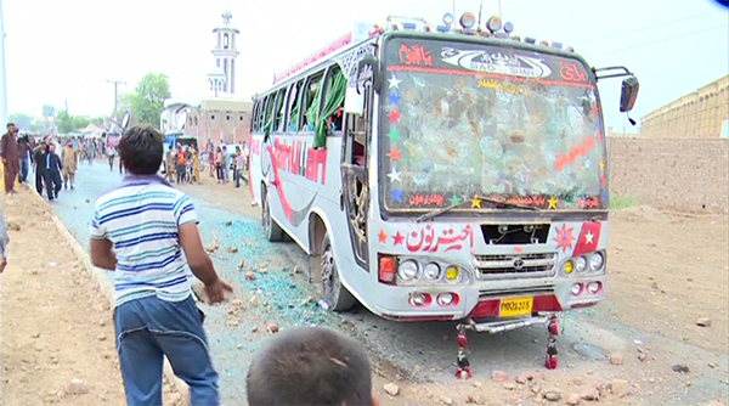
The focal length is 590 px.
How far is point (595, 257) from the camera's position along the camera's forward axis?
521 cm

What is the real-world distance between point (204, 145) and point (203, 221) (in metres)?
34.4

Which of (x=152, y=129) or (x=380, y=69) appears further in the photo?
(x=380, y=69)

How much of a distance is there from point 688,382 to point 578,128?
2.35 m

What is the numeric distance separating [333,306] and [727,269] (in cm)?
780

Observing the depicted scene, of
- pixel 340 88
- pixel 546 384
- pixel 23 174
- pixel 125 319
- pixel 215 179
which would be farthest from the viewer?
pixel 215 179

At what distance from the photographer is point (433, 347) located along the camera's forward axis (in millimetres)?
5453

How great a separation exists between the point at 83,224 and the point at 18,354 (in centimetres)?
775

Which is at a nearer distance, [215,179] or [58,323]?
[58,323]

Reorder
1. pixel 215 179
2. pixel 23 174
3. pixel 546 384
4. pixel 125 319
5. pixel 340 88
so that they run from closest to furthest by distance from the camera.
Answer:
pixel 125 319 < pixel 546 384 < pixel 340 88 < pixel 23 174 < pixel 215 179

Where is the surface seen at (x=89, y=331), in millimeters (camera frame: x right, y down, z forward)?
(-2506, 1167, 5336)

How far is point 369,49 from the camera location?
5.12 meters

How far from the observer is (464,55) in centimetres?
500

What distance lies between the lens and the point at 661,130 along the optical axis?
118ft

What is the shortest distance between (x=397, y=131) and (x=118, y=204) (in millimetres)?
2501

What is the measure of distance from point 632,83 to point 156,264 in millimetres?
4529

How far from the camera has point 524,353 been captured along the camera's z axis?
5410 mm

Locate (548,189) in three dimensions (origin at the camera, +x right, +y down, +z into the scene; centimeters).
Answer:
(157, -12, 501)

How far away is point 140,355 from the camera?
2.85m

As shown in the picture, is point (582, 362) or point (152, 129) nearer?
point (152, 129)

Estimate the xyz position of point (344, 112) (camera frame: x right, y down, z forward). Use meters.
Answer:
(-0.19, -0.85, 5.53)

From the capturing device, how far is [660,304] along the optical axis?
24.5ft

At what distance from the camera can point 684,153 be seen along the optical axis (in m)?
17.5
